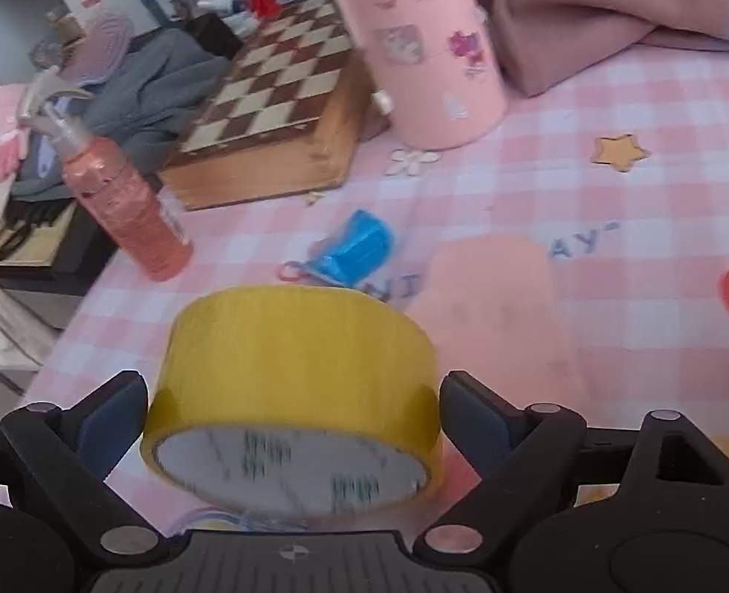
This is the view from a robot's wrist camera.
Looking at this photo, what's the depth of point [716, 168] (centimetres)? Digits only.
26.7
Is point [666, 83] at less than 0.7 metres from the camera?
Yes
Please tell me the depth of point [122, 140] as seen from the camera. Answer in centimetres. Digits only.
46.3
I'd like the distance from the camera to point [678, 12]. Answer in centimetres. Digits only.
30.8
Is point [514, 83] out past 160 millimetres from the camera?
Yes
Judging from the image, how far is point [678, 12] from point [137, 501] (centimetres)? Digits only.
46.8
